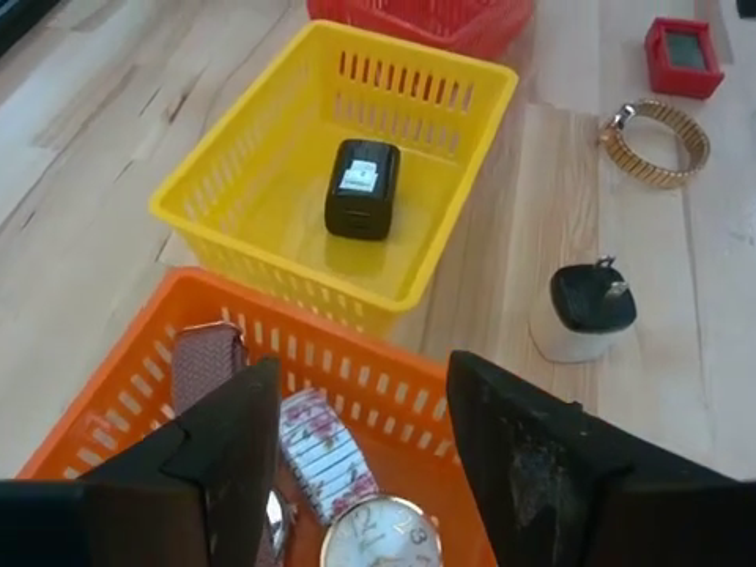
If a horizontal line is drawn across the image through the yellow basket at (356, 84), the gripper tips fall below it.
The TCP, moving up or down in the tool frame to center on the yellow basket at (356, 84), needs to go 6.5 centimeters up.
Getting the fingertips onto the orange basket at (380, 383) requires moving 0.9 centimeters to the right, 3.5 centimeters down and 5.6 centimeters forward.
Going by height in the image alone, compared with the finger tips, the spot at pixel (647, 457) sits lower.
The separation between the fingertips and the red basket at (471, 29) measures 23.8 centimeters.
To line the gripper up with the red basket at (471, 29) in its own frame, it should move 6.9 centimeters to the right and 9.4 centimeters up.
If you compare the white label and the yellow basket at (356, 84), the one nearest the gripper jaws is the white label.
